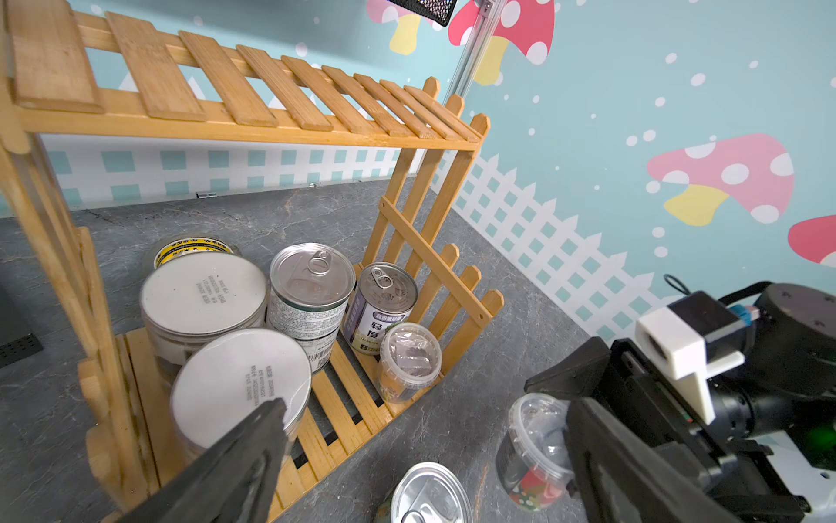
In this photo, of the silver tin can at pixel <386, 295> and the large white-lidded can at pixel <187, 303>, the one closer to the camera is the large white-lidded can.
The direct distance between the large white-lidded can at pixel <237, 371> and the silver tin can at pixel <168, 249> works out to 265 millimetres.
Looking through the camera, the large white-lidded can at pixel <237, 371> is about 205 millimetres away.
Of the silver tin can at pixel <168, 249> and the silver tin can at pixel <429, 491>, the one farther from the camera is the silver tin can at pixel <168, 249>.
